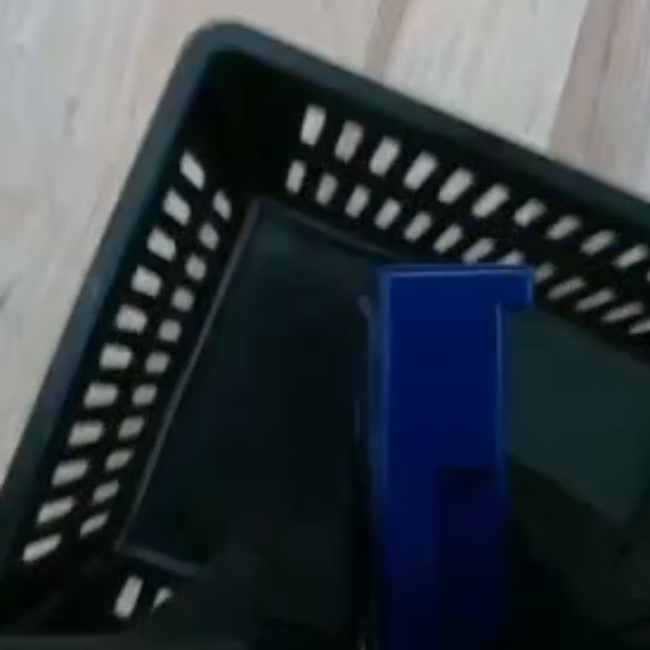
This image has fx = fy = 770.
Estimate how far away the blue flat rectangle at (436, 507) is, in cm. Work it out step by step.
Real span ~ 1.4 cm
Edge pixels: (369, 504), (504, 510)
Span in the image = sqrt((504 - 369)**2 + (510 - 504)**2) = 135 px
Distance = focal length * real span / span in the image = 770 * 1.4 / 135 = 8.0 cm
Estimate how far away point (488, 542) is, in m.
0.079
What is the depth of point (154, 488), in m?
0.168
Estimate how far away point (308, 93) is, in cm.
12.4
